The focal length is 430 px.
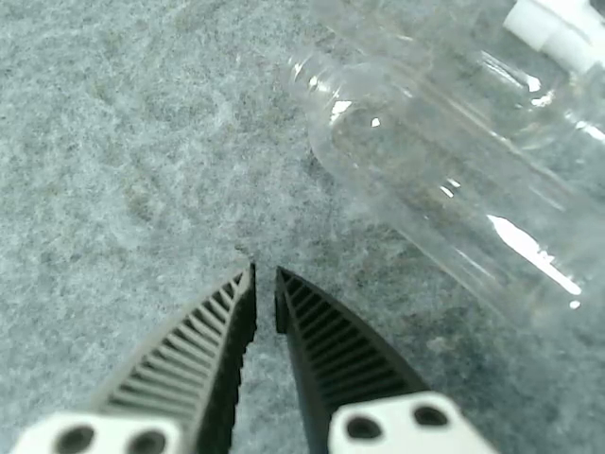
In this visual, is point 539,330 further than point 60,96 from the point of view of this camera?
No

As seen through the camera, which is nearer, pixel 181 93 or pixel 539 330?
pixel 539 330

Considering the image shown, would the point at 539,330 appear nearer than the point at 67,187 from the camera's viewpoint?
Yes

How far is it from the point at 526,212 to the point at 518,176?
0.013 metres

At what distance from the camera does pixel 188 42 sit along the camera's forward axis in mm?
171

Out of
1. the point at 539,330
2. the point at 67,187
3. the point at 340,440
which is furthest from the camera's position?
the point at 67,187

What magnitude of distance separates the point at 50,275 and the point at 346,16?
148 millimetres

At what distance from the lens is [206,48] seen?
0.169m

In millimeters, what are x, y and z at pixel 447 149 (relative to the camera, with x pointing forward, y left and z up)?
(149, -50, 28)

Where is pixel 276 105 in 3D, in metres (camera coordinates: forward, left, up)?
(0.160, 0.010, 0.047)

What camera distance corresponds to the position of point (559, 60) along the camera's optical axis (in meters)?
0.149

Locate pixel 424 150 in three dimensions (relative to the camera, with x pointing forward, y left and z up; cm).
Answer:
(14.9, -4.3, 2.8)

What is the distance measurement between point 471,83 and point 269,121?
7.4 cm

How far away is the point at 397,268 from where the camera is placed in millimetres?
142

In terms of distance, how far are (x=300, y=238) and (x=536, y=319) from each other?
7.9cm

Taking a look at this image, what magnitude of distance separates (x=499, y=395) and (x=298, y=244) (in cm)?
7.9

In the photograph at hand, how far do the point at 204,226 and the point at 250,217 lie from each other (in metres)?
0.017

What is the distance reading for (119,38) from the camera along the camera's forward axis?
0.176 m

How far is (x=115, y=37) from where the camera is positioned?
0.176 meters

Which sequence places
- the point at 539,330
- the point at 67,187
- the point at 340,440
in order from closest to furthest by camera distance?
the point at 340,440 < the point at 539,330 < the point at 67,187

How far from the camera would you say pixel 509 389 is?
0.131 metres

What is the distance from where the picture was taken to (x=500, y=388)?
0.131m

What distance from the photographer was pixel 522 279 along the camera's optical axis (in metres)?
0.137
